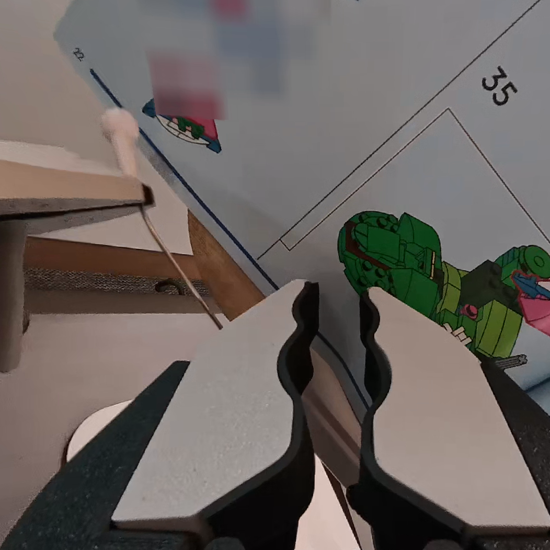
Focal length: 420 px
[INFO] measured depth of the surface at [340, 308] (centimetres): 13.8
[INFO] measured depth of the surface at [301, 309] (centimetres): 11.4
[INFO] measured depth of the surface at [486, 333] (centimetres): 11.9
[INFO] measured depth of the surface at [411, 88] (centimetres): 12.4
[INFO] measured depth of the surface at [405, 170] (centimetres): 12.6
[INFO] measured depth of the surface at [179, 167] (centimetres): 15.6
